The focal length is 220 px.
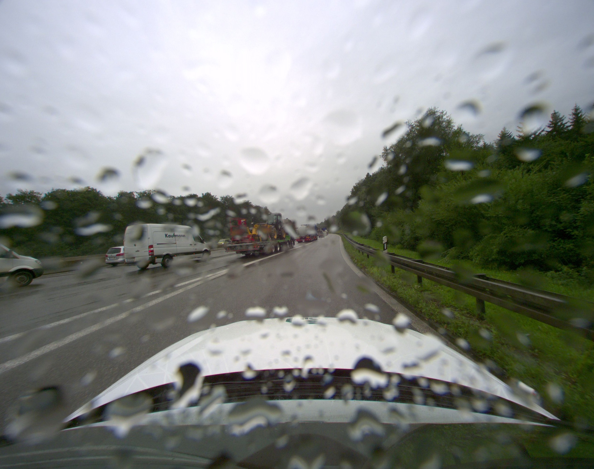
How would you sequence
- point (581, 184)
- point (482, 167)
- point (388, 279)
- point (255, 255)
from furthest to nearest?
point (255, 255), point (482, 167), point (581, 184), point (388, 279)

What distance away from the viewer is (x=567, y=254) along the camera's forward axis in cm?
727

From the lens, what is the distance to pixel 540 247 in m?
7.86

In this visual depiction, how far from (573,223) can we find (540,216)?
0.96 meters

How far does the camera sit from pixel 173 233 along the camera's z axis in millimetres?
14005

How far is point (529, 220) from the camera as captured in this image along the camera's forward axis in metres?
8.87

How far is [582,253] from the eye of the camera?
6.59 meters

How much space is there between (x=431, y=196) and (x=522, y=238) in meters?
7.01

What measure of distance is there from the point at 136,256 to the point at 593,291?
1734 cm

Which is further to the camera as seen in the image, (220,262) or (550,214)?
(220,262)

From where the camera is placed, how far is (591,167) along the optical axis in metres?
7.73

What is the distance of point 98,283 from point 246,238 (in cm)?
891

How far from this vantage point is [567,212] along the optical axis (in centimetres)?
755

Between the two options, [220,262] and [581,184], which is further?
[220,262]

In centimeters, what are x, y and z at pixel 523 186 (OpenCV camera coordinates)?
(874, -180, 872)

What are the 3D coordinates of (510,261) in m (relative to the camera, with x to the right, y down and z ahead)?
(7.61, 1.02, 8.08)

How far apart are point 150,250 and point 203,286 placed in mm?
7966

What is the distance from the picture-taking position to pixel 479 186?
11029mm

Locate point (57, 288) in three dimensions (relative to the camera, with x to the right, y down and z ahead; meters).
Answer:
(-8.54, 1.92, 7.79)

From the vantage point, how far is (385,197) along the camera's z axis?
29697 mm

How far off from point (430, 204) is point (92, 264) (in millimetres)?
25824

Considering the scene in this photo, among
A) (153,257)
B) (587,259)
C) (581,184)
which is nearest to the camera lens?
(587,259)

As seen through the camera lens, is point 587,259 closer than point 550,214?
Yes
